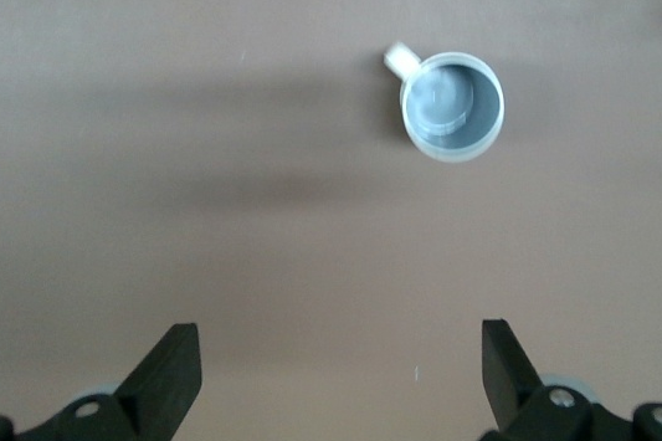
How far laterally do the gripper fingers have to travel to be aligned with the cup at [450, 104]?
About 87 millimetres right, I think.

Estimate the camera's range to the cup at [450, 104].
About 467 millimetres from the camera.

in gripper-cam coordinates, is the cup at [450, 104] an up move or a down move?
Up.

